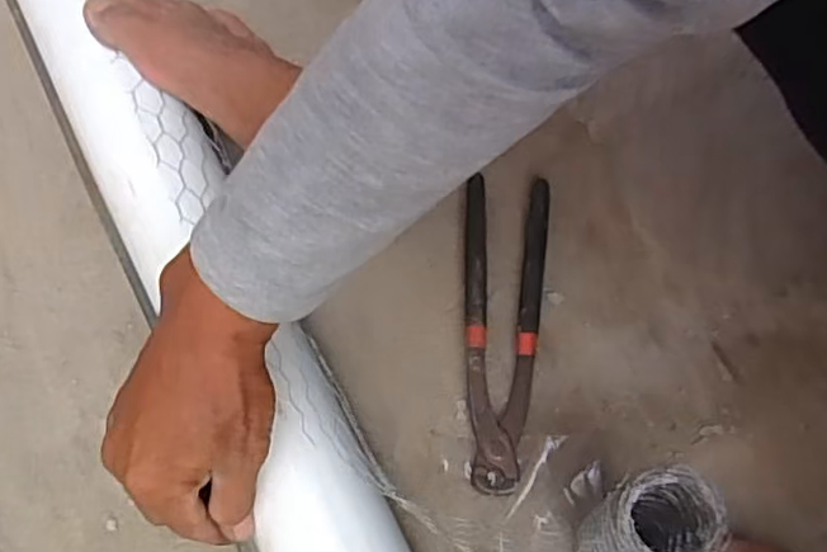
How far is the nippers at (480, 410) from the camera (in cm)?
49.9
